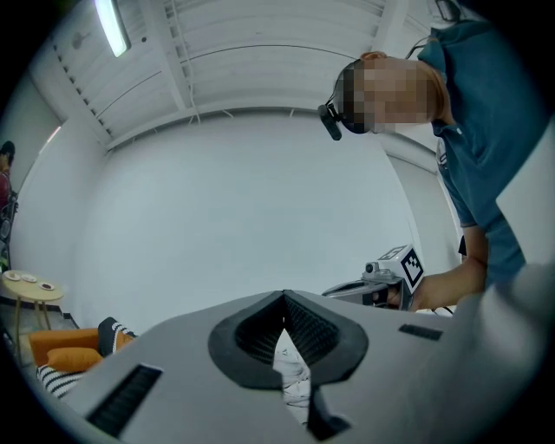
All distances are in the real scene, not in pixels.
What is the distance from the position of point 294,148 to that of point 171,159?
107.7cm

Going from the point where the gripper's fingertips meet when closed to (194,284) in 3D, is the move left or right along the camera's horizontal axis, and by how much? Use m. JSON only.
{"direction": "left", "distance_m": 0.442}

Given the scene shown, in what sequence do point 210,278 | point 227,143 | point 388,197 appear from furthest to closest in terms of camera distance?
point 227,143 → point 388,197 → point 210,278

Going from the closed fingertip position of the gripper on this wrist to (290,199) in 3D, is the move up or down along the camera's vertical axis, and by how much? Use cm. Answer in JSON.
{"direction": "up", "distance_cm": 19.1}

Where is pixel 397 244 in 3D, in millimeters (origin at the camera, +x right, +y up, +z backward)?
(718, -126, -624)

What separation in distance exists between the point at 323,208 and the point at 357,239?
25.7 cm

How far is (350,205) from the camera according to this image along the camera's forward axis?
28.36 inches

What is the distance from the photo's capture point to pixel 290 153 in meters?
0.873

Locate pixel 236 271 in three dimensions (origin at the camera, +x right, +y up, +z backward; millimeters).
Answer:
(-204, -232, -597)

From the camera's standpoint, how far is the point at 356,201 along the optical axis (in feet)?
2.392

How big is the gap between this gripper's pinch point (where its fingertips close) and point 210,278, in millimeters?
633

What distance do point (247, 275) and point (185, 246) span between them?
40.0 cm

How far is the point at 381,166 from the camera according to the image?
2.831ft

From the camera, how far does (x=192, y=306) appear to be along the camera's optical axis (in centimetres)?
53.5

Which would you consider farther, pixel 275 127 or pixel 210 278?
pixel 275 127

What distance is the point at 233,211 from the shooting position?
71.2 centimetres

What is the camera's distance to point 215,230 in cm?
67.4

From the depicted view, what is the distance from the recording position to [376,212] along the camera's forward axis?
2.307 feet

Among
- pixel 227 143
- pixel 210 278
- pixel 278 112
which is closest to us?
pixel 210 278

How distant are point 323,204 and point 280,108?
4.008 ft

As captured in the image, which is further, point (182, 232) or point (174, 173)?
point (174, 173)

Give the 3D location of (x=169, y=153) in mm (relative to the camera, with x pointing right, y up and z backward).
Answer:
(-1035, 677, -940)

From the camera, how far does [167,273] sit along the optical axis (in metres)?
0.587

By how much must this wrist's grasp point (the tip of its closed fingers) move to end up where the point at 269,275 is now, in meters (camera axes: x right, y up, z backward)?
(-0.051, -0.188, -0.480)

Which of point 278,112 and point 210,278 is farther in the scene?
point 278,112

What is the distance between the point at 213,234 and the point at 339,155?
40.23 inches

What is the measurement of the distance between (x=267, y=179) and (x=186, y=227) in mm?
571
